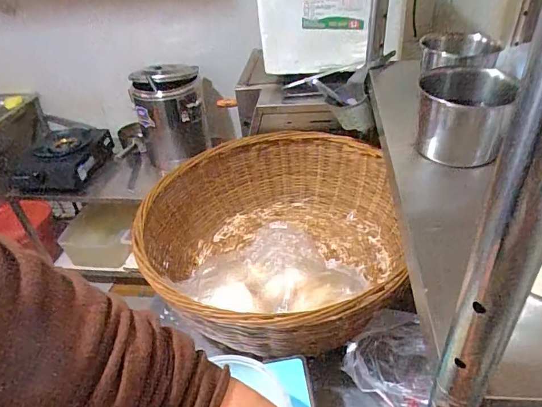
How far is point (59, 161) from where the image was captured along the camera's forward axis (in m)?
1.839

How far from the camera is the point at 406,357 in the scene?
679mm

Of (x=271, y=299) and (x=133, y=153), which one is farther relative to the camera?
(x=133, y=153)

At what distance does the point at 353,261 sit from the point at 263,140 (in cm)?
39.3

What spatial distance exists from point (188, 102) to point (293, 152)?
74.3 centimetres

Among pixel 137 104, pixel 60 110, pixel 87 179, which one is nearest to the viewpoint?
pixel 137 104

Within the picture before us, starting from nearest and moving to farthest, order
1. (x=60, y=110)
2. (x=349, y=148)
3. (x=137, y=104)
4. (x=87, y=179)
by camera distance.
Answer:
(x=349, y=148), (x=137, y=104), (x=87, y=179), (x=60, y=110)

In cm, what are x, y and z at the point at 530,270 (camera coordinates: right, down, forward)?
(14.8, 3.8, 23.2)

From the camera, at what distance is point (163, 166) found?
6.056ft

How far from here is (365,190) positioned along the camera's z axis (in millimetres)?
1027

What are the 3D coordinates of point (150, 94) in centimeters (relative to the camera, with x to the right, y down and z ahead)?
(-45.4, -41.3, 159.2)

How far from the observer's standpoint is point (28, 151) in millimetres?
1886

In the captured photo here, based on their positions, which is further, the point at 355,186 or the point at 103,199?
the point at 103,199

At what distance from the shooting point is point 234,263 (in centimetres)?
82.6

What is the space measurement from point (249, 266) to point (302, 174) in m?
0.398

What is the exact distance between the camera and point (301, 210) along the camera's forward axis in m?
1.090

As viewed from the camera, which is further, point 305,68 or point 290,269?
point 305,68

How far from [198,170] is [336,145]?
0.355 meters

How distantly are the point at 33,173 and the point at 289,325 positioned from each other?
5.668ft

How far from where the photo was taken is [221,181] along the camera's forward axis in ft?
3.576

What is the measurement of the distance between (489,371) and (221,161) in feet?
2.857

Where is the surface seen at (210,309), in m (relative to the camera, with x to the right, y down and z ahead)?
(-0.091, 0.159, 0.626)

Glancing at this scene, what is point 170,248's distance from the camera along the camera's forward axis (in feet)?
3.170
